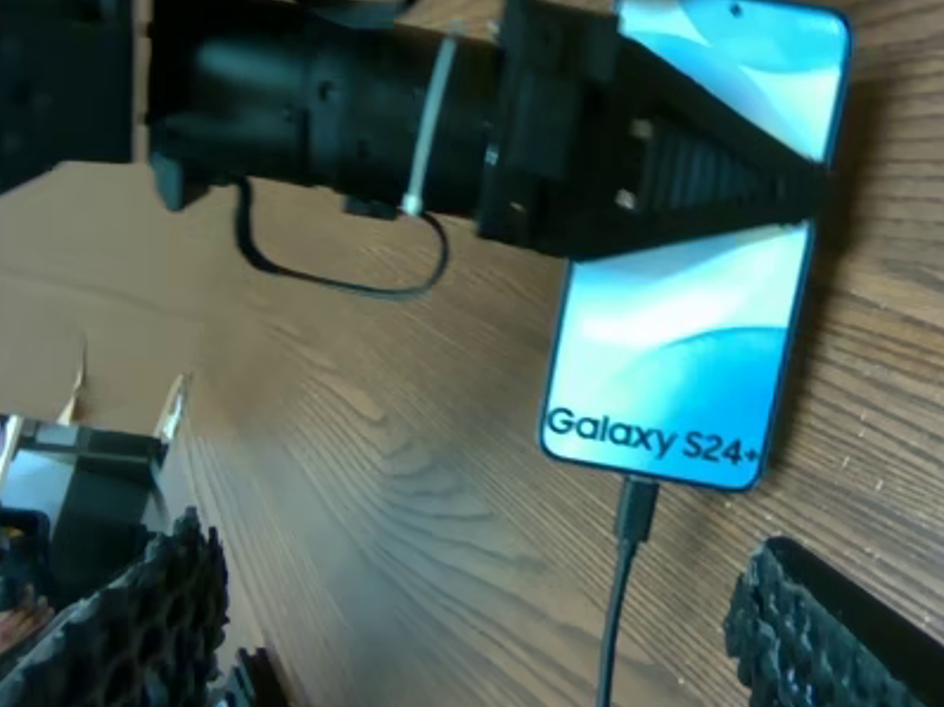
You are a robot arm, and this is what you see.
gripper to the phone: go left or go right?
Right
How much does the wrist need to advance for the fingertips to be even with the phone (centimetres)?
15.1 centimeters
